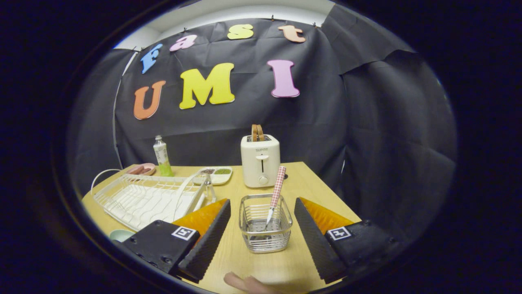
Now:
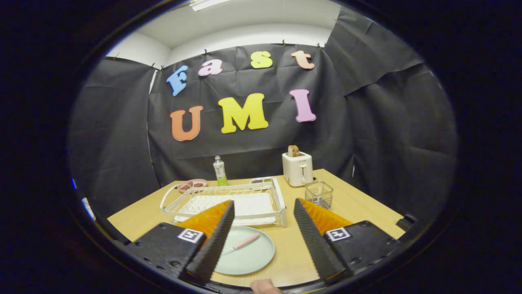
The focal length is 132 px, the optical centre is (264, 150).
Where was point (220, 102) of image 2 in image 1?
[182, 74]
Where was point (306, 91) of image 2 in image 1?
[289, 63]
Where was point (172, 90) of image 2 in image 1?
[143, 68]
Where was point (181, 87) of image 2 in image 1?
[150, 64]
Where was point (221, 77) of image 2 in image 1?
[191, 50]
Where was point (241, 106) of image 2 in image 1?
[205, 77]
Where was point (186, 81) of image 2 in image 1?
[156, 57]
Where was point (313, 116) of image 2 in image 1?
[295, 92]
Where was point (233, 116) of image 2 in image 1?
[194, 90]
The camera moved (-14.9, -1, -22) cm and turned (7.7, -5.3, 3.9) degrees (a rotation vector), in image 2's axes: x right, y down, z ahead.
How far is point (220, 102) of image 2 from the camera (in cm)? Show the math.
Same point in image 1: (182, 74)
Lens distortion: too large to triangulate
Depth ≈ 90.0 cm
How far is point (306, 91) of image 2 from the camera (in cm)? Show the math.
Same point in image 1: (289, 63)
Lens distortion: too large to triangulate
Depth ≈ 90.9 cm
